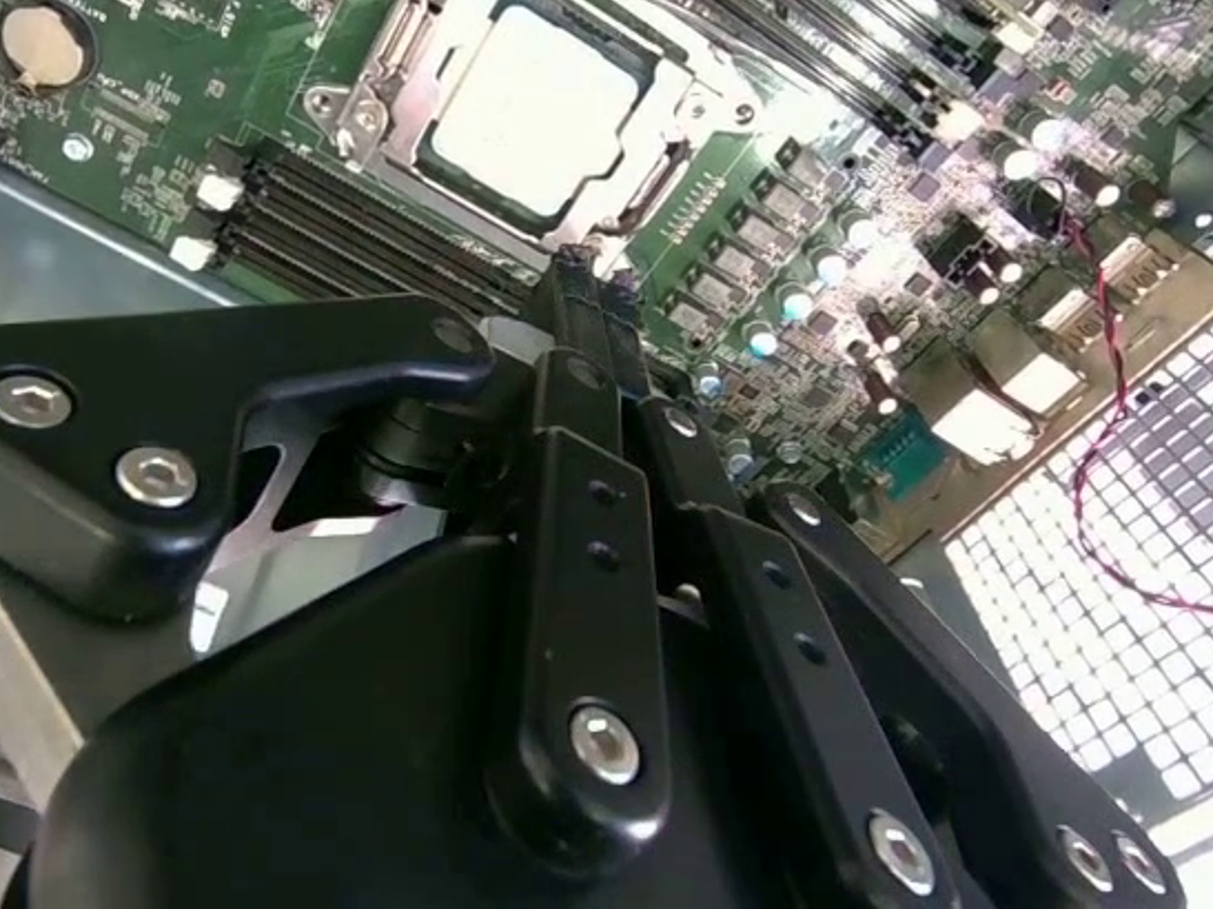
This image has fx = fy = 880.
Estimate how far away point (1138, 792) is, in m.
0.177
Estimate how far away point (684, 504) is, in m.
0.104
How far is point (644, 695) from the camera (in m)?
0.068
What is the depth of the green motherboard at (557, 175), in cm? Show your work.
True span ≈ 30.8 cm
Opposite edges: (25, 175), (1169, 175)
Apparent span = 1169 - 25 = 1144 px
Depth = focal length * true span / apparent span = 880 * 30.8 / 1144 = 23.7 cm
